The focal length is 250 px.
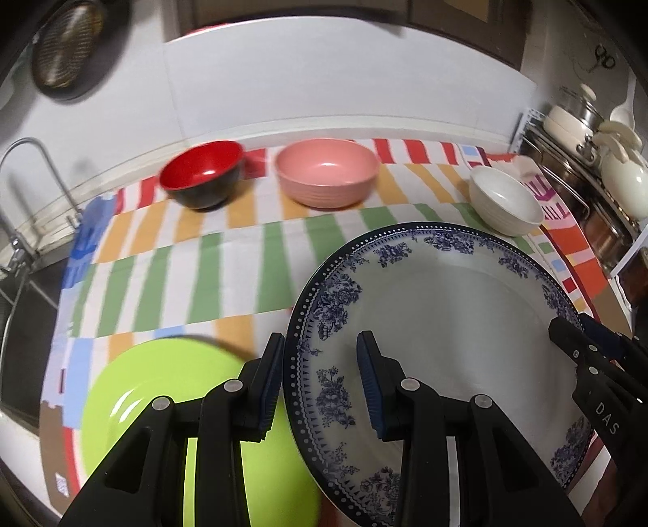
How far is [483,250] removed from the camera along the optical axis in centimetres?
16.7

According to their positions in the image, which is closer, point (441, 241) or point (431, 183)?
point (441, 241)

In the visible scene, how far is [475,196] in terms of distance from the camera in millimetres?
257

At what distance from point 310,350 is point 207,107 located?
369 millimetres

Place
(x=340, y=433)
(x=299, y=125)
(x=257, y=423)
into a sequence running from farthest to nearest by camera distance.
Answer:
1. (x=299, y=125)
2. (x=340, y=433)
3. (x=257, y=423)

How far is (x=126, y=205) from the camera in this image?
29.8 centimetres

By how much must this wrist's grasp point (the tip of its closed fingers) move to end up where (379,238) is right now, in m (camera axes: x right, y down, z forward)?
(0.040, -0.060, 0.035)

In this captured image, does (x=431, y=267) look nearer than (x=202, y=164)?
Yes

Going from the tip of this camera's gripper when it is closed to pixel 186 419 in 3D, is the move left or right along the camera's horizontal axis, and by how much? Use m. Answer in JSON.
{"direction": "left", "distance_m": 0.044}

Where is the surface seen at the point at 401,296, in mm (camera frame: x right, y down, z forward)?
(52, 14, 155)

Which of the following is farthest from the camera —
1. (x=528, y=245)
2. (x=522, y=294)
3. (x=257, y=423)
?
(x=528, y=245)

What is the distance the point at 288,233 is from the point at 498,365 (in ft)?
0.739

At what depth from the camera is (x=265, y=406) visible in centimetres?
7.3

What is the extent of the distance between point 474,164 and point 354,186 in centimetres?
31.7

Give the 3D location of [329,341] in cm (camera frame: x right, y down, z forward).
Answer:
(0.4, 3.3, 12.1)

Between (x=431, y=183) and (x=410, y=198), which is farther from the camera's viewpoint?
(x=431, y=183)

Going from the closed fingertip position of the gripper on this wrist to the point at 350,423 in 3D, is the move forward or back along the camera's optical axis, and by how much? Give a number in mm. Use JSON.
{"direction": "back", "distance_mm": 35}

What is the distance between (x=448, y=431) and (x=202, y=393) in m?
0.157

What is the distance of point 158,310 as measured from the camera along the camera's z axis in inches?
7.85

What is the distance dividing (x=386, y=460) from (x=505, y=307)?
14.4 centimetres

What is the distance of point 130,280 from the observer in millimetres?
219

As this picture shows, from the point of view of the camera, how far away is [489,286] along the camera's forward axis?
0.164m

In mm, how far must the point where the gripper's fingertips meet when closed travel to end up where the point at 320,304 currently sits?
20

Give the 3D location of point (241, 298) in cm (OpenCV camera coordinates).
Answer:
(-6.9, 2.0, 20.9)

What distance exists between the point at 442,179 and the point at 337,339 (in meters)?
0.326

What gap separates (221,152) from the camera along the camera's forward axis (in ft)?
0.924

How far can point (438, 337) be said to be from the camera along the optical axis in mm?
149
